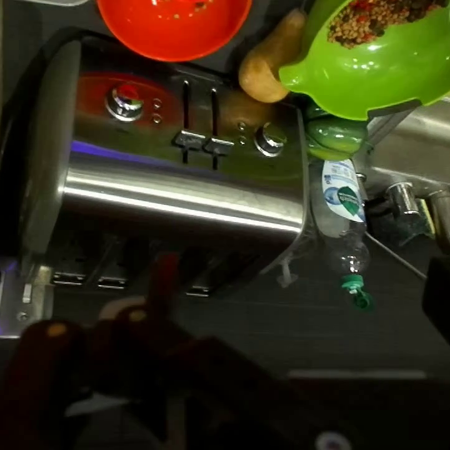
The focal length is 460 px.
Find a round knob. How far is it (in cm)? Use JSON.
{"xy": [270, 136], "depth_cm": 49.9}
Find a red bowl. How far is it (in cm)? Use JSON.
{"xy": [170, 30], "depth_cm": 46.5}
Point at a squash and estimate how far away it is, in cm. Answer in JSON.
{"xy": [275, 52], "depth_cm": 47.6}
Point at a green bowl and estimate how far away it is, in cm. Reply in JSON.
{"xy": [397, 70], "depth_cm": 50.4}
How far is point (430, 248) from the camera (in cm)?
87.4
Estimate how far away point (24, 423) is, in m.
0.080
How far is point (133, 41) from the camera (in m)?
0.444
